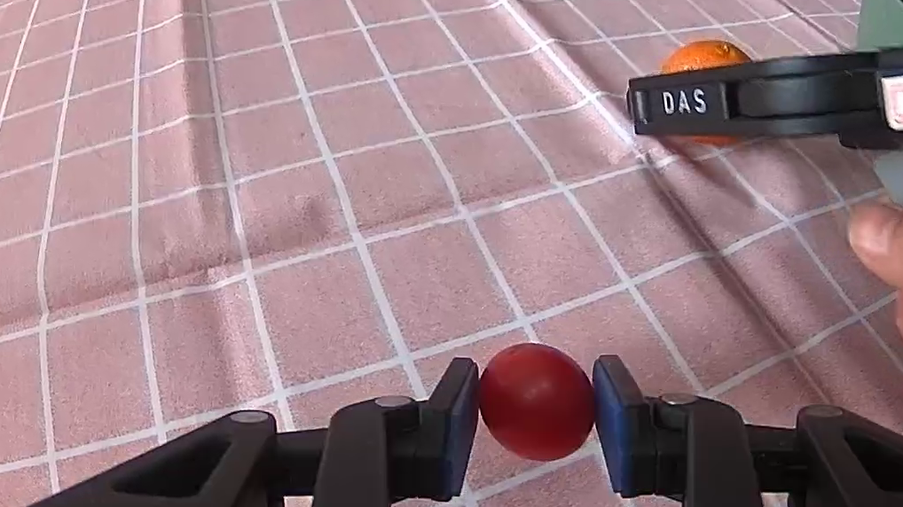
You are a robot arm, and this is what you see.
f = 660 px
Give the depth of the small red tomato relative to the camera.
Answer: 5.3 inches
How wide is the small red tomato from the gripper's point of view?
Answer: 1.0 inches
